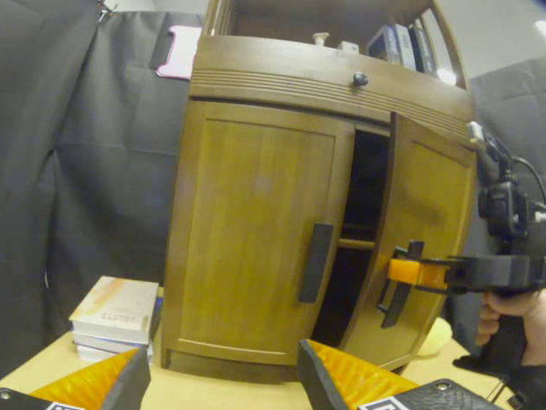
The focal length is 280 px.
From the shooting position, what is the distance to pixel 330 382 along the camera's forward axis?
91 mm

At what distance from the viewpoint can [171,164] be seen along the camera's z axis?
78.4cm

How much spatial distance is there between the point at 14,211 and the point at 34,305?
0.386 meters

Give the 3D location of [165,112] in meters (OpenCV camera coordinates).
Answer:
(-0.319, -0.330, 0.771)

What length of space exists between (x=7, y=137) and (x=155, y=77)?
1.813ft

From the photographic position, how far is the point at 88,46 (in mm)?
668

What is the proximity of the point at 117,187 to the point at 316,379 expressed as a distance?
2.707 feet

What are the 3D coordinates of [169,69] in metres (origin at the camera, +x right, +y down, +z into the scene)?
(-0.314, -0.515, 0.769)

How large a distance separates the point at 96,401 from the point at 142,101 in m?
0.892

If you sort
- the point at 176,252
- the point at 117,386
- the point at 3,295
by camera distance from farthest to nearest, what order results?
the point at 3,295 → the point at 176,252 → the point at 117,386

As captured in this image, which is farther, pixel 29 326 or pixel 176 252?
pixel 29 326

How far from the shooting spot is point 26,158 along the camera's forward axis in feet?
1.993

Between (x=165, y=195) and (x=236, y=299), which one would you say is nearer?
(x=236, y=299)

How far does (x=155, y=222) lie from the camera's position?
78.2 cm

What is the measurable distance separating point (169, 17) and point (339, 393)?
1.144 m

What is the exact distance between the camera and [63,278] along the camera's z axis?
28.48 inches

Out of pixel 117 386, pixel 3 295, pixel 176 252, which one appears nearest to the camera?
pixel 117 386

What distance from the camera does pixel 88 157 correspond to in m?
0.716

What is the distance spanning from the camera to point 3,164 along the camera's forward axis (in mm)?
562

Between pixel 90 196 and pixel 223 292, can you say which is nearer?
pixel 223 292

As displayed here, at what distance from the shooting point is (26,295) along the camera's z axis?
24.62 inches

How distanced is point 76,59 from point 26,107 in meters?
0.258

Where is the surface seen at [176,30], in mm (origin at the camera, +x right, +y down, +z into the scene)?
(-296, -708, 754)
